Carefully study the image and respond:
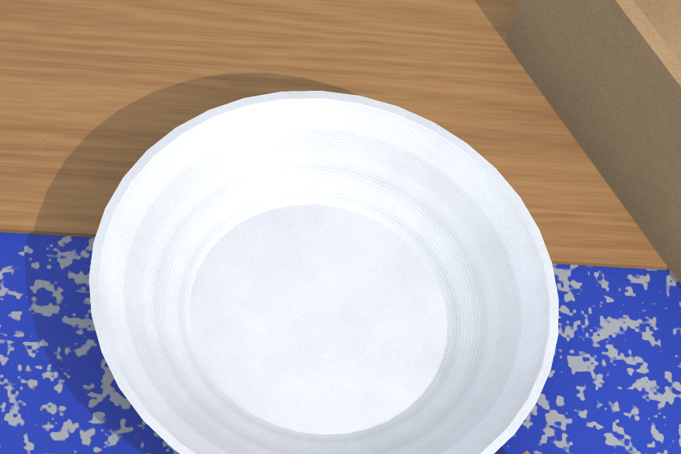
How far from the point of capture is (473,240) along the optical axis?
80.4 cm

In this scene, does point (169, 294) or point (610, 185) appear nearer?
point (169, 294)

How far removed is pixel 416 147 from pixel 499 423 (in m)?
0.105

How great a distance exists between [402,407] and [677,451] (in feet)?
0.306

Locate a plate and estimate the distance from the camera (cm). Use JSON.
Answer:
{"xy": [323, 284], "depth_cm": 79.7}

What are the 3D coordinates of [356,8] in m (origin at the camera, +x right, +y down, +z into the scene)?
(0.006, -0.078, 0.861)

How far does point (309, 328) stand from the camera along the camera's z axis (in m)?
0.788

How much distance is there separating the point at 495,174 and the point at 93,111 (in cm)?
13.9

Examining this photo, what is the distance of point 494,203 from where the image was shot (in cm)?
80.4

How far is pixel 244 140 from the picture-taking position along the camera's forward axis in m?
0.806

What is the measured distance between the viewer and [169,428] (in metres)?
0.743

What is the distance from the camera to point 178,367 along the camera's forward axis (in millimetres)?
769

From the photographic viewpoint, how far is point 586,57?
817 millimetres

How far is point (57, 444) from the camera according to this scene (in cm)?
76.1

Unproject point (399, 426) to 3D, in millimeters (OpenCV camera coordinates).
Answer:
(19, 64, 772)

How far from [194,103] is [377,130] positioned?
0.066 metres

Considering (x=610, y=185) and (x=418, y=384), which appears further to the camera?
(x=610, y=185)
